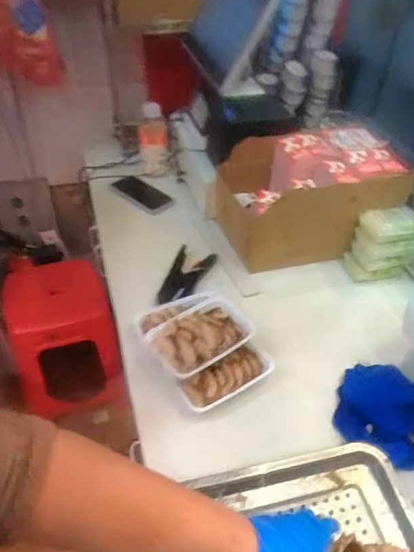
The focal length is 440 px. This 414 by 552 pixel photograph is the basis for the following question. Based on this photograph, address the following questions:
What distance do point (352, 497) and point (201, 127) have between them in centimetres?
85.9

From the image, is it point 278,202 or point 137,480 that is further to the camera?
point 278,202

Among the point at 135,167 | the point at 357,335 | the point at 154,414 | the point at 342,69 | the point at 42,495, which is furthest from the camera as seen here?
the point at 135,167

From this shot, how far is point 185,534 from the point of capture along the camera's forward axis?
1.120ft

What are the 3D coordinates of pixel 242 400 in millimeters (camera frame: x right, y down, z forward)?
(56, 198, 672)

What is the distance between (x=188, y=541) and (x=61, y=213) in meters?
1.316

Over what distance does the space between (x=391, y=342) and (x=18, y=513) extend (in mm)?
641

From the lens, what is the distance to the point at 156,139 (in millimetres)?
1106

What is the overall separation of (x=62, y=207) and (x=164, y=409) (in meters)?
1.033

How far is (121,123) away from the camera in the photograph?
1.268 metres

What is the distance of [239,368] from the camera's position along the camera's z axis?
0.702m

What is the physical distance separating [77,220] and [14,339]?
1.590ft

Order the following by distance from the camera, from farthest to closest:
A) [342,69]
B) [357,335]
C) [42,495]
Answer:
[342,69]
[357,335]
[42,495]

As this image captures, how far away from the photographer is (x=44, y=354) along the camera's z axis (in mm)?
1226

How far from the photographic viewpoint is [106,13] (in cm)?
117.7

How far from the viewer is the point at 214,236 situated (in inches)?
39.86

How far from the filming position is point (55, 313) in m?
1.284

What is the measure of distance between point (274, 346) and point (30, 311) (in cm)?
81.0

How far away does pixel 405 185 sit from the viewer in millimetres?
850

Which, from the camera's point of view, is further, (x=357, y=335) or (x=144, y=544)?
(x=357, y=335)

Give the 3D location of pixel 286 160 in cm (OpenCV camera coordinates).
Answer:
(16.0, -22.5, 90.7)

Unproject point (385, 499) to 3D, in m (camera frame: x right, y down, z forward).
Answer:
(0.234, 0.292, 0.539)

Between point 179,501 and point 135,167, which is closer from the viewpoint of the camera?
point 179,501
